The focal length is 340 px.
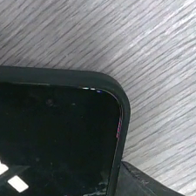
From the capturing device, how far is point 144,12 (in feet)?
0.430

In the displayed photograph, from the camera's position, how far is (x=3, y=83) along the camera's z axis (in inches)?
4.72

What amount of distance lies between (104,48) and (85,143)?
0.037 m

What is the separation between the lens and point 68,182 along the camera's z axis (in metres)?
0.138

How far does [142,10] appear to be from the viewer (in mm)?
131

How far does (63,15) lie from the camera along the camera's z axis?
129 millimetres

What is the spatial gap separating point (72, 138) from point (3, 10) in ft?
0.179

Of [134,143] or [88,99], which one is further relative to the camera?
[134,143]

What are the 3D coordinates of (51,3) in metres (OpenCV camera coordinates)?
(-0.017, -0.034, 0.127)

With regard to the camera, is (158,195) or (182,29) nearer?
(158,195)

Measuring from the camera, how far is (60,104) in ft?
0.412

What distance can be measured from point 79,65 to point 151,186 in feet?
0.173

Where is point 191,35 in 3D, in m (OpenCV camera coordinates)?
(0.033, -0.022, 0.135)

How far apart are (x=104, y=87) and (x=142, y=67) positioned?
0.020 metres

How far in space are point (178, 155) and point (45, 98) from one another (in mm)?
65

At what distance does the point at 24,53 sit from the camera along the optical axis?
0.132 meters

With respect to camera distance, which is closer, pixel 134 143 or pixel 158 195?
pixel 158 195

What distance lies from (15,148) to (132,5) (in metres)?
0.068

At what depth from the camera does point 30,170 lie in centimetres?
13.4

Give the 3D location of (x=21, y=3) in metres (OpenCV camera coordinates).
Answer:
(-0.028, -0.035, 0.126)

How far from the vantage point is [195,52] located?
0.138 meters
